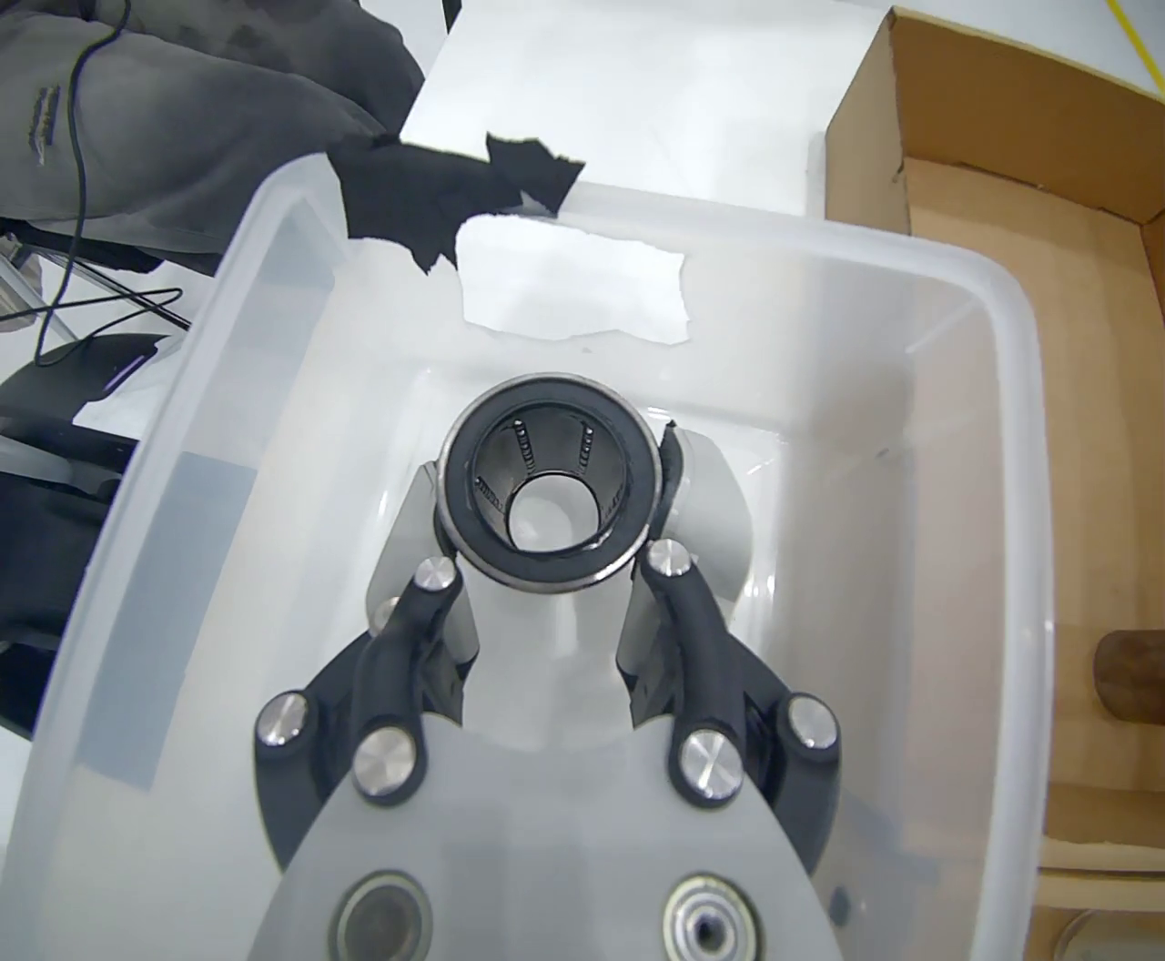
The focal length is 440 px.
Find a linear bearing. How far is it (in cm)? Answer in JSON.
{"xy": [548, 565], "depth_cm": 9.9}
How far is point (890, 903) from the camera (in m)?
0.087
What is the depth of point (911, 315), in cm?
11.2
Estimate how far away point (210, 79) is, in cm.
32.9
